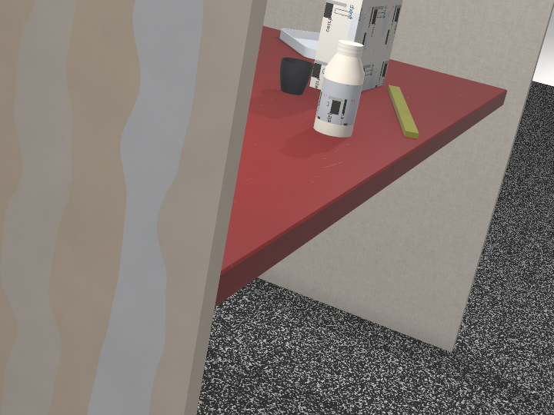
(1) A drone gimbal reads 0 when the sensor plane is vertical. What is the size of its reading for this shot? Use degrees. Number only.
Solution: 21
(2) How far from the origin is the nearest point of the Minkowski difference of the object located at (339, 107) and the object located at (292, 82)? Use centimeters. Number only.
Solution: 13.1
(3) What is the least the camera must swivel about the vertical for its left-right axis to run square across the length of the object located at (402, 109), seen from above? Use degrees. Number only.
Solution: 1
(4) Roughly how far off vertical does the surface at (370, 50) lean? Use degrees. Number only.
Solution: 0
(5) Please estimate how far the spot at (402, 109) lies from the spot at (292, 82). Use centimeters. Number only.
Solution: 16.0
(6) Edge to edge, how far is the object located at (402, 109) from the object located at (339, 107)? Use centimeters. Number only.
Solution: 7.7
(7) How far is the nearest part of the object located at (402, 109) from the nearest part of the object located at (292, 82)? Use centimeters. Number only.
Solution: 12.9
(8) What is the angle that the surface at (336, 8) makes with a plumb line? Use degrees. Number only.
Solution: 0
